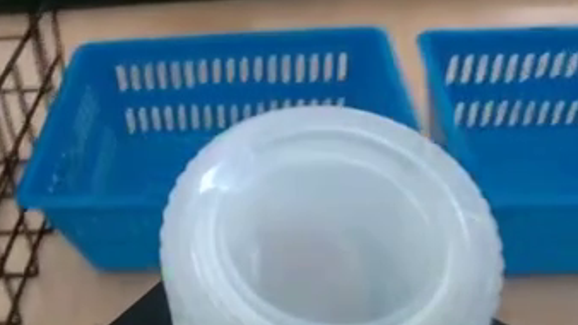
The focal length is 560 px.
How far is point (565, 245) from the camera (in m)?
0.205
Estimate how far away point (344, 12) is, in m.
0.395
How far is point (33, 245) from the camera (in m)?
0.257
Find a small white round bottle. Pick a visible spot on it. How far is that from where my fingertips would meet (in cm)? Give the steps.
Where the fingertips would meet: at (284, 280), depth: about 11.0 cm
Small white round bottle: at (329, 264), depth: about 6.6 cm
Forward = object depth - fingertip depth = 6.6 - 11.0 = -4.4 cm
Right of the fingertips: about 0.1 cm
Down from the fingertips: about -0.9 cm
Total distance = sqrt(forward^2 + right^2 + down^2) = sqrt((-4.4)^2 + 0.1^2 + (-0.9)^2) = 4.5 cm
